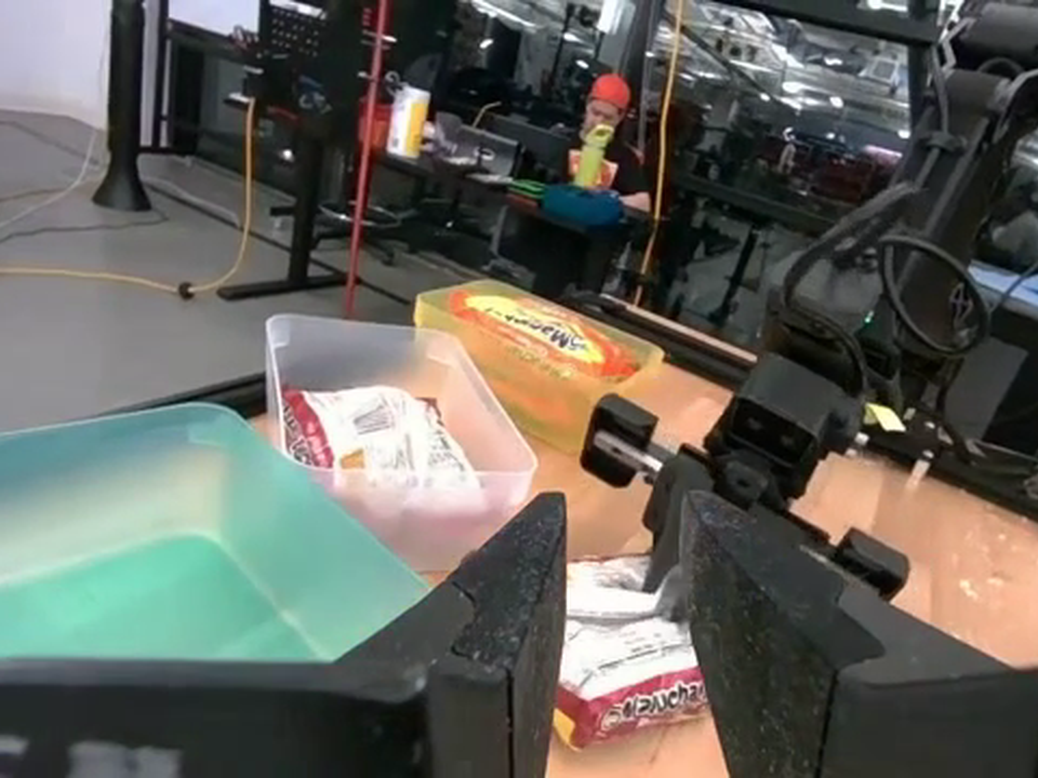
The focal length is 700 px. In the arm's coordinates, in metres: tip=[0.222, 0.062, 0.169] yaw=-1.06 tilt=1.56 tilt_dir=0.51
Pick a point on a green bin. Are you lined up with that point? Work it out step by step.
Green bin: pixel (120, 565)
Going straight down, the gripper lands: below the picture
Error right in the picture ≈ -0.163 m
Error up in the picture ≈ 0.168 m
Picture right, in the arm's axes = (cos(yaw), sin(yaw)) = (cos(-1.06), sin(-1.06)) = (0.489, -0.872)
Picture up, in the arm's axes = (-sin(yaw), cos(yaw)) = (0.872, 0.489)
Move = error right * picture right + error up * picture up = -0.163 * (0.489, -0.872) + 0.168 * (0.872, 0.489) = (0.067, 0.224) m
New position = tip + move = (0.222, 0.062) + (0.067, 0.224) = (0.289, 0.286) m
Length of the move = sqrt(0.067^2 + 0.224^2) = 0.234 m
Lined up (within 0.02 m)? 0.234 >= 0.02, so no
